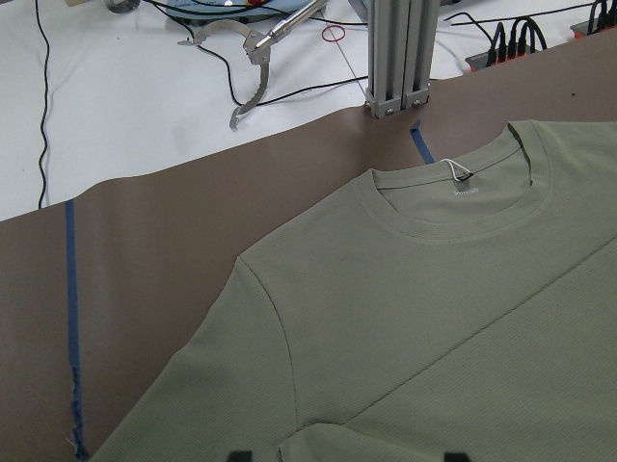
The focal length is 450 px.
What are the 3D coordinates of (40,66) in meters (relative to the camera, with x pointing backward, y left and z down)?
(-0.815, 0.495, -0.299)

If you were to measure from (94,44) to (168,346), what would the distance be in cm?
67.2

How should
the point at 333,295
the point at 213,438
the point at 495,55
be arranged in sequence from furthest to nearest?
the point at 495,55 > the point at 333,295 > the point at 213,438

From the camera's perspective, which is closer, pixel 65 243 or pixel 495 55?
pixel 65 243

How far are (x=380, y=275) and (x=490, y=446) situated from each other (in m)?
0.163

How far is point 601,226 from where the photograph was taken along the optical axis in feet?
1.374

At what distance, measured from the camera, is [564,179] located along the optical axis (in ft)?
1.471

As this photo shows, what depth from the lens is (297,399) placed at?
14.74 inches

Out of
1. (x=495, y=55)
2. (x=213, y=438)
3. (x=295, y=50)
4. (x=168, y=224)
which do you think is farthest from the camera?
(x=295, y=50)

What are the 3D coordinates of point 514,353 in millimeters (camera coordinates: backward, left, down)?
(-371, -171, 104)

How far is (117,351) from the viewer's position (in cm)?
41.7

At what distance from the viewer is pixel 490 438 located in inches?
13.49

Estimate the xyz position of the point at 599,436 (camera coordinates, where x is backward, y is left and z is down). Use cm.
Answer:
(-33.3, -21.7, 15.6)

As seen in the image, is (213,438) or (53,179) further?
(53,179)

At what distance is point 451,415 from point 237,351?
18.8cm

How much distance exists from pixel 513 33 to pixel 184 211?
1.661 feet

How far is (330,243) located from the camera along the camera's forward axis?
44.5 centimetres

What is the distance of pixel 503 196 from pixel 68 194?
58.9 cm

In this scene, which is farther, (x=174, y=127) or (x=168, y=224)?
(x=174, y=127)

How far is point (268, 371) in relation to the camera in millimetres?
390

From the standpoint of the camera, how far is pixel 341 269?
16.89 inches

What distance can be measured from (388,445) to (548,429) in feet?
0.403

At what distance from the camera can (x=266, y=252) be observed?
0.448 metres
